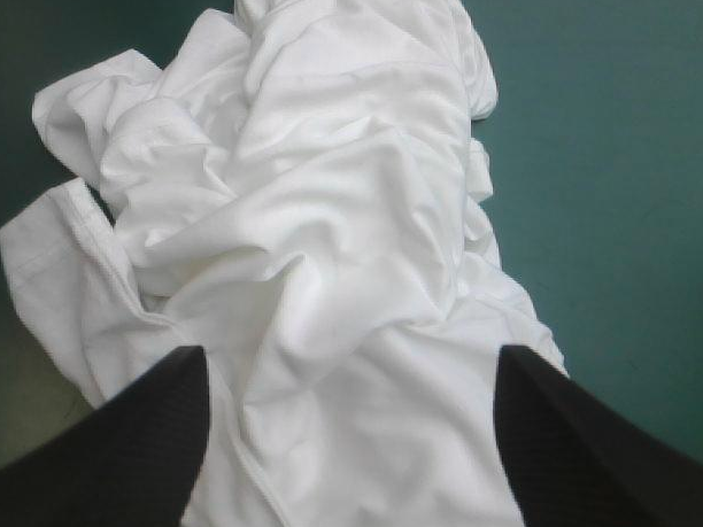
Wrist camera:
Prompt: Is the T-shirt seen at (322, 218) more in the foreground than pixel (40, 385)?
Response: Yes

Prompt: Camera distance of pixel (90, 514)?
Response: 2.8 inches

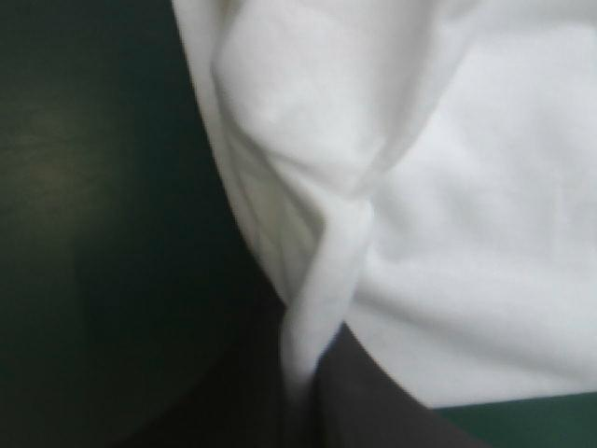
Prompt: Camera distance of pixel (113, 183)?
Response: 4.2 inches

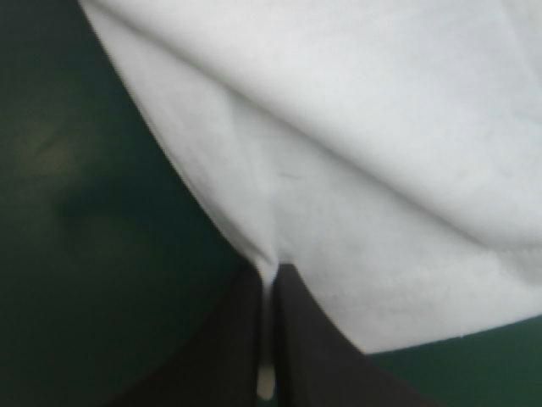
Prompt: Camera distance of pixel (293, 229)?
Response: 4.4 inches

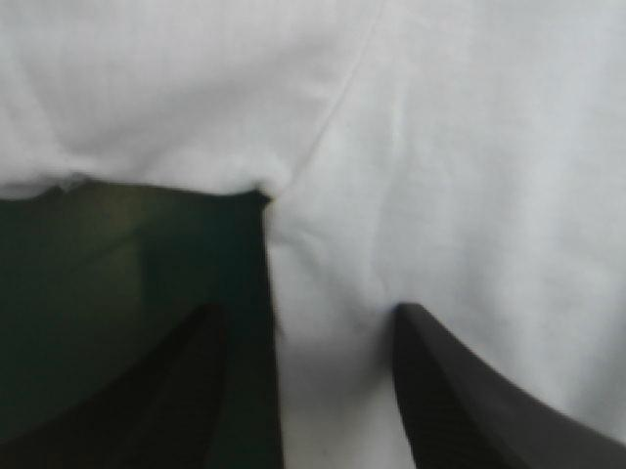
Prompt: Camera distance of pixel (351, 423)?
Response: 5.2 inches

